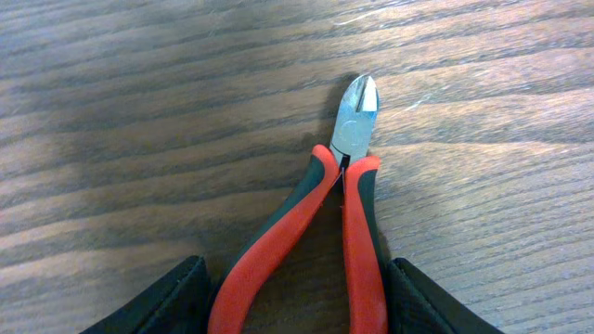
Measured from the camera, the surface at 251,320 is 9.8 centimetres away.
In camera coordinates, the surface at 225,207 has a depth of 10.5 centimetres.
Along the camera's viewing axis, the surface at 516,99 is 11.1 centimetres out.
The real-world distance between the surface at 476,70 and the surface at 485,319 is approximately 8.8 centimetres.
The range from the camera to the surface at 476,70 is 11.4 centimetres.
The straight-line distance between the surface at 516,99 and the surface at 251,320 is 12.3 centimetres.
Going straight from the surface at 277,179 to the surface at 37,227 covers 8.7 centimetres.
